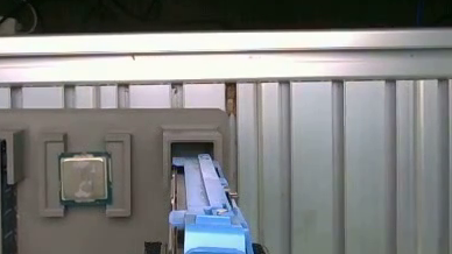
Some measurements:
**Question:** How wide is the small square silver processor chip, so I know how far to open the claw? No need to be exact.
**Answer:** Just about 3 cm.

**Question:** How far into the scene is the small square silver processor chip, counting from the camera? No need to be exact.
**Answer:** Depth: 32 cm.

